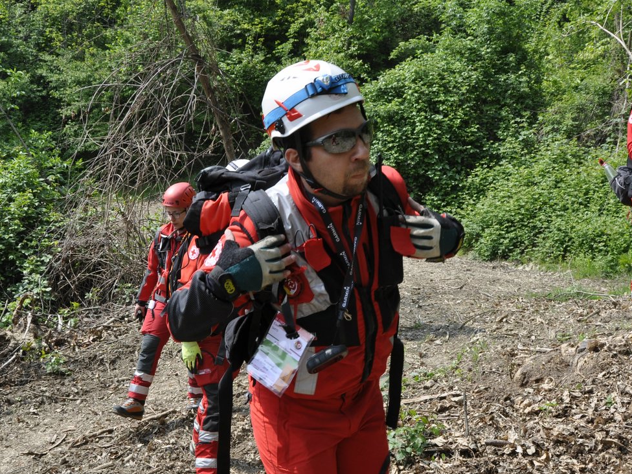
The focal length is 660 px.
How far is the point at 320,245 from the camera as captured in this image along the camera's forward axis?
106 inches

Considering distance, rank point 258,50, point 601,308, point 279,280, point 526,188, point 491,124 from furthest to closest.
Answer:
point 258,50
point 491,124
point 526,188
point 601,308
point 279,280

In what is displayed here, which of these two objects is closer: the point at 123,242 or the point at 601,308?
the point at 601,308

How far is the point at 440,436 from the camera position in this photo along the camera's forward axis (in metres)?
4.72

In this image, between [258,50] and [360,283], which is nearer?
[360,283]

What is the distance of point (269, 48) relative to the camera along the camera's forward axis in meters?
23.3

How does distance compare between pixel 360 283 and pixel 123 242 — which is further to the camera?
pixel 123 242

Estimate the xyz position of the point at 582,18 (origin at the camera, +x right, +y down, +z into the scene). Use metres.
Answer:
(6.07, -4.97, 15.68)

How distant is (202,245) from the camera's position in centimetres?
427

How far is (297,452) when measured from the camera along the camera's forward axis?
8.76ft

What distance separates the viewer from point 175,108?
924 cm

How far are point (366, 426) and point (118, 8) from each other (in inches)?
587

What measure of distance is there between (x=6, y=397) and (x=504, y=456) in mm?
5519

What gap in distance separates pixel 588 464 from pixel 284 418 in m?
2.46

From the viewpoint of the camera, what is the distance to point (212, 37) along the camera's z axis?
8971mm

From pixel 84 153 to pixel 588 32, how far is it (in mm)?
13781

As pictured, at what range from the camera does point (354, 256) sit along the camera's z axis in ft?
9.04

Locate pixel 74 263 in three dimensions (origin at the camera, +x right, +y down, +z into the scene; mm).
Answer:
(-3815, 416, 10315)

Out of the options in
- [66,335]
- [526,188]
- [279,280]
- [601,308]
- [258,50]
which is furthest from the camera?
[258,50]

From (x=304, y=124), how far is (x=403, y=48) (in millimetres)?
19527

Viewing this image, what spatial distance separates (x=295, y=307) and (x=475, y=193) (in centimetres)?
1303

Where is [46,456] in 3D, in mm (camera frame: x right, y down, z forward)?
(-2381, 1945, 5677)

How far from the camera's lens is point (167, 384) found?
23.9 ft
